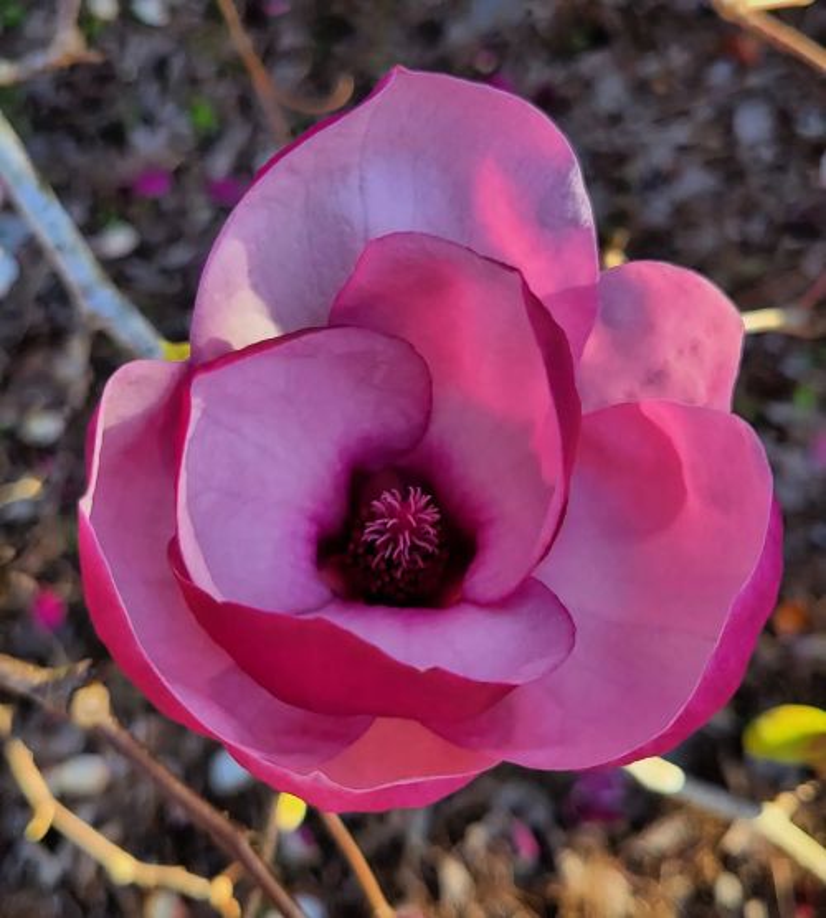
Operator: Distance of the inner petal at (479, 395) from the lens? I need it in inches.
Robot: around 15.9 inches
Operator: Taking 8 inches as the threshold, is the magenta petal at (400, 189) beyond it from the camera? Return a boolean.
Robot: true
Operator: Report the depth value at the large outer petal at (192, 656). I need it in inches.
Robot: around 15.1 inches
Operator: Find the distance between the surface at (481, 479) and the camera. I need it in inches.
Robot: around 16.2 inches
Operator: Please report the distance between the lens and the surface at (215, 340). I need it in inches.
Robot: around 15.3 inches
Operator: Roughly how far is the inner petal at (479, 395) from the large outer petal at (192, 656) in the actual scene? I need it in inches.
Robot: around 3.2 inches
